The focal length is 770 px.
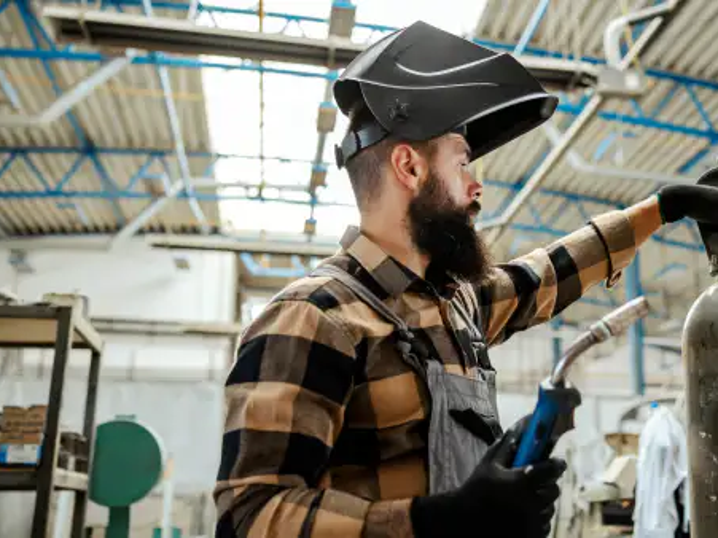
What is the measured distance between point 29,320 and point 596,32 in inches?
236

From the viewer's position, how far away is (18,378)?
10.3 metres

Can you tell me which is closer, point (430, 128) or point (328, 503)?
point (328, 503)

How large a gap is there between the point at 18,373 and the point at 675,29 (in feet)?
32.9

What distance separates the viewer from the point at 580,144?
9529 millimetres

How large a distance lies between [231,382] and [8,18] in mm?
7481

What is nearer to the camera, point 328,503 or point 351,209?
point 328,503

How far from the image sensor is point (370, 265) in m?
1.36

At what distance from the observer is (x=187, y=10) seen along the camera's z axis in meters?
7.22

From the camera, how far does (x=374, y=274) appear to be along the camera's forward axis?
1344 mm

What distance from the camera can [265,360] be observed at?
1137 mm

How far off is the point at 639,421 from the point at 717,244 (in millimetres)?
8448

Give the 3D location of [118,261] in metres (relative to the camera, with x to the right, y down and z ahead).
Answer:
(-3.71, -0.11, 12.08)

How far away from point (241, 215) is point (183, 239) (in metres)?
5.30

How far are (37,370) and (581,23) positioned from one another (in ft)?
30.8

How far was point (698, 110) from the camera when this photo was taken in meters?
8.49

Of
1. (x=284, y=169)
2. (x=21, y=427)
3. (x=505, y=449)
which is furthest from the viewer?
(x=284, y=169)

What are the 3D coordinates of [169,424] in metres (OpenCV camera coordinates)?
(-2.45, 2.02, 10.11)

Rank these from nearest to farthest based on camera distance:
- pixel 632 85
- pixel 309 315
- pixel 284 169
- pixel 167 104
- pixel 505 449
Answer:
pixel 505 449 < pixel 309 315 < pixel 632 85 < pixel 167 104 < pixel 284 169

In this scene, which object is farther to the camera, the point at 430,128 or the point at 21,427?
the point at 21,427

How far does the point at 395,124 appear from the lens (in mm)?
1325

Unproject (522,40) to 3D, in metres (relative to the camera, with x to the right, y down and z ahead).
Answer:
(1.56, -2.18, 7.23)

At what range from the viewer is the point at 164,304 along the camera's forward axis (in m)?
11.9
